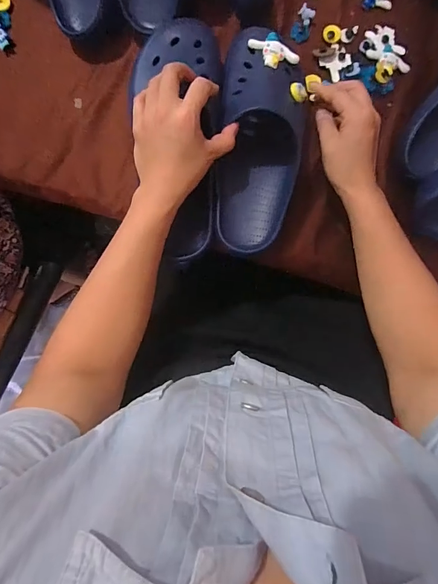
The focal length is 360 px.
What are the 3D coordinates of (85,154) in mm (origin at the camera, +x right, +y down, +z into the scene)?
(-180, -185, 483)

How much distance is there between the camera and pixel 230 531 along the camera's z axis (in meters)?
0.19

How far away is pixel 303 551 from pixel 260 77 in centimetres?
46.5

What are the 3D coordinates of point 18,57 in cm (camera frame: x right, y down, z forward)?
(-27.8, -32.6, 49.6)

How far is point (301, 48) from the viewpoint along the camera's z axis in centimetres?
50.2

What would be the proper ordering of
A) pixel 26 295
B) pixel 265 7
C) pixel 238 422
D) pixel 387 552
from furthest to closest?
pixel 26 295 → pixel 265 7 → pixel 238 422 → pixel 387 552

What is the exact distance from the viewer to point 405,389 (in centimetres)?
38.8

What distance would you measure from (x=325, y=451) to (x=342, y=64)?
0.50 m

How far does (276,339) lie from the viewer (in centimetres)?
53.3

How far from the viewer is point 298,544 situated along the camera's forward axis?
160 millimetres

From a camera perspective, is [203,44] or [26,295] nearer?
[203,44]

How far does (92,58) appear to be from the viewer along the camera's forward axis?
19.22 inches

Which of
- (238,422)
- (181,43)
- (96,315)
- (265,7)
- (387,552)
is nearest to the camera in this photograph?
(387,552)

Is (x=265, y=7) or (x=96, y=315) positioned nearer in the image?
(x=96, y=315)

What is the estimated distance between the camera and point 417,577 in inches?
6.47

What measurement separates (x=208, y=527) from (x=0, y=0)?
67.7 centimetres

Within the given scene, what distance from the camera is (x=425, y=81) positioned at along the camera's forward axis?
0.48m

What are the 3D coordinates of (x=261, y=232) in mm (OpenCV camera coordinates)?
(53, -74, 443)

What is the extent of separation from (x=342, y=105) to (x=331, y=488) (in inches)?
15.32

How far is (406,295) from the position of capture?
39.4cm

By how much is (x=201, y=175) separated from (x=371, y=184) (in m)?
0.19

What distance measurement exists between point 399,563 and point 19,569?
0.605ft

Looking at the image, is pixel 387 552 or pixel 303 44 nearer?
pixel 387 552
